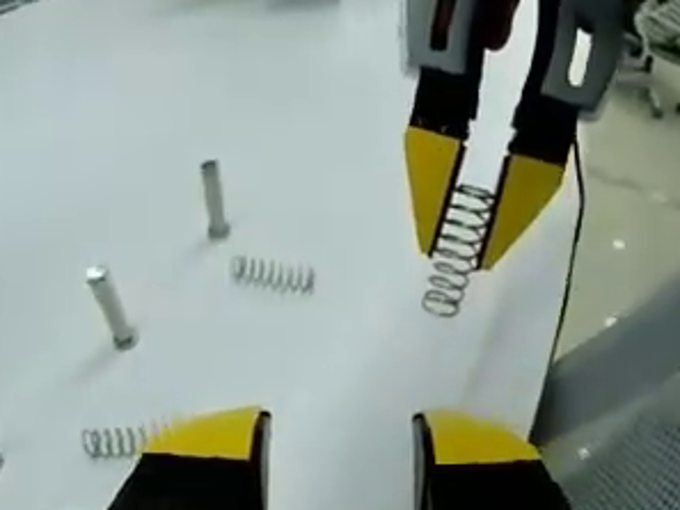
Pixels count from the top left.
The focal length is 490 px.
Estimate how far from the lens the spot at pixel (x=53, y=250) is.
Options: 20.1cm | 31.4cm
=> 31.4cm
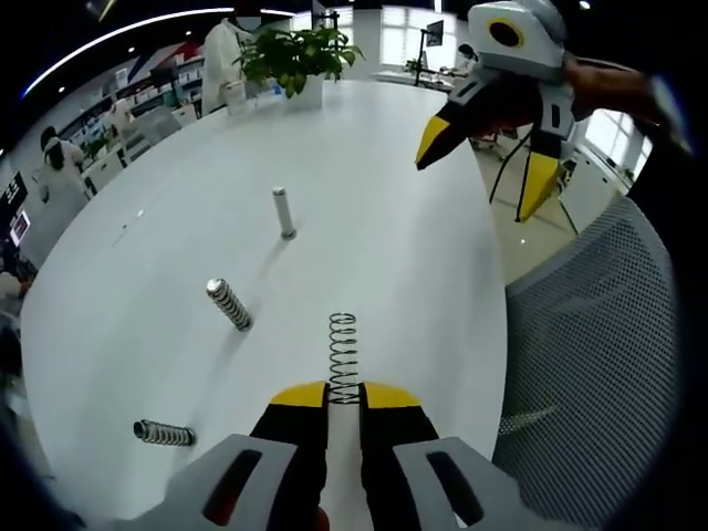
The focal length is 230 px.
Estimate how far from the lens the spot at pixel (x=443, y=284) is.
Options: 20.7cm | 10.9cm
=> 20.7cm
